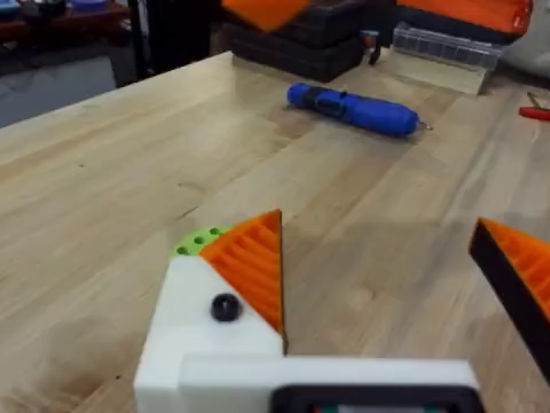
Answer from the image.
From the viewpoint of this photo, the surface at column 465, row 85 is thirty-one inches away.
Of the two, the surface at column 314, row 293 and the surface at column 501, row 153, the farther is the surface at column 501, row 153.
When the surface at column 131, row 228 and the surface at column 32, row 90 are compared by distance to the camera, the closer is the surface at column 131, row 228.
The distance from the camera to the surface at column 44, row 312 is thirteen inches.
The surface at column 411, row 352 is at a depth of thirteen inches.
